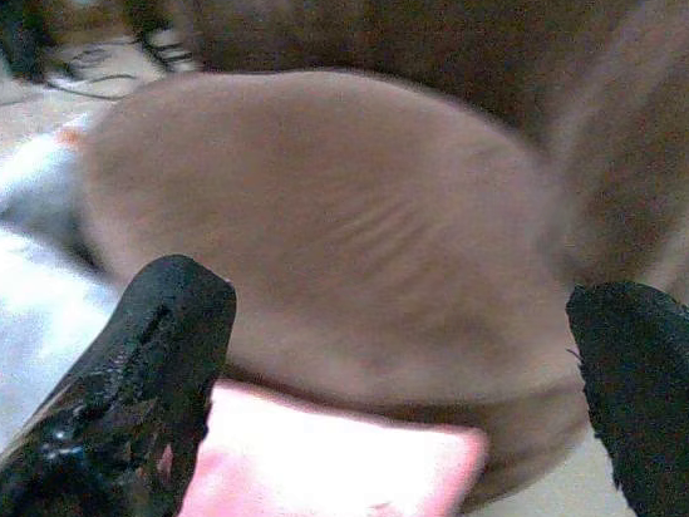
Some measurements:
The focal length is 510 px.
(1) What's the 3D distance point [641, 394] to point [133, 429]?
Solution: Approx. 8 cm
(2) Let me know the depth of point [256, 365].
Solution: Approx. 42 cm
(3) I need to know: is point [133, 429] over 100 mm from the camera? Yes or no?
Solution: No
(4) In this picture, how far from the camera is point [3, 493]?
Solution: Approx. 7 cm
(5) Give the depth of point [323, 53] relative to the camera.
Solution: Approx. 84 cm
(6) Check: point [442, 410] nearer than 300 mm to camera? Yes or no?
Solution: No
